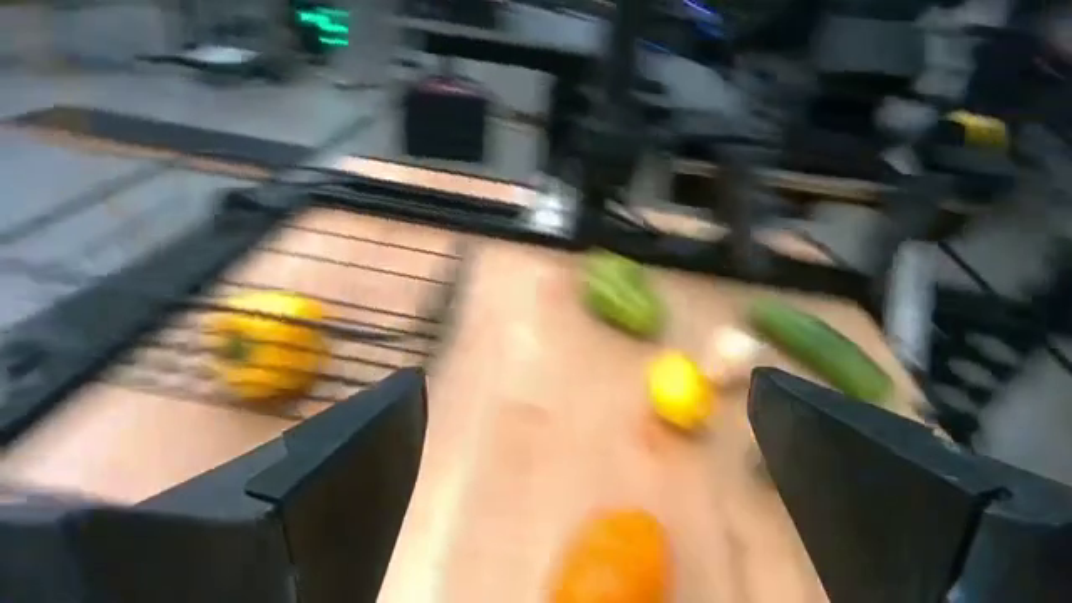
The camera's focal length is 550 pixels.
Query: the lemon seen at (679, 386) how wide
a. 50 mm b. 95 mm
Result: a
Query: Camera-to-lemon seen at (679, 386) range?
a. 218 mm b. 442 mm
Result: b
